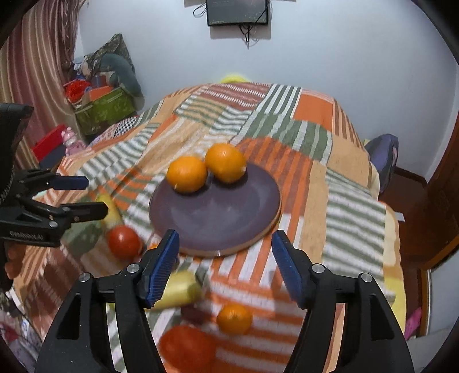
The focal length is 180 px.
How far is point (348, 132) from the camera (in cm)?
38.4
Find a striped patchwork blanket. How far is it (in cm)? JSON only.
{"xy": [301, 160], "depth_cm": 34.1}
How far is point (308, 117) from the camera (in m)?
0.410
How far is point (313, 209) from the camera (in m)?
0.234
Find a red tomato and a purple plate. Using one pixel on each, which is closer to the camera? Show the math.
Red tomato: at (124, 241), depth ≈ 18.8 cm
Purple plate: at (217, 220), depth ≈ 23.7 cm
Compare the depths: 18.8 < 23.7
Closer to the camera: red tomato
